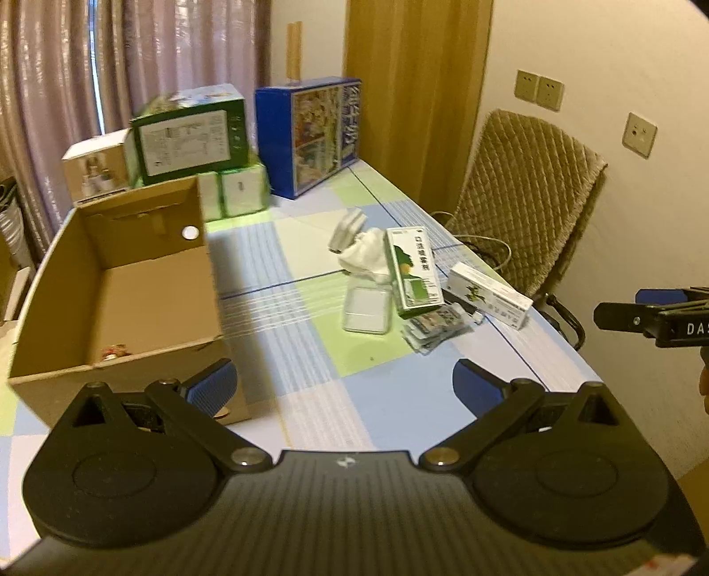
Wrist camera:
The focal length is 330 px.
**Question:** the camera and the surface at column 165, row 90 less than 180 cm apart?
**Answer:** yes

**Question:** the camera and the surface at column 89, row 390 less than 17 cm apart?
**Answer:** yes

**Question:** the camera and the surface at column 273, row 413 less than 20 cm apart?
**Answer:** no

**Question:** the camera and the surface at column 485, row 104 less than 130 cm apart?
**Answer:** yes

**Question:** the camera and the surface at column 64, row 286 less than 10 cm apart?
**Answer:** no

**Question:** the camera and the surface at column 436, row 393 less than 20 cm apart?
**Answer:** no

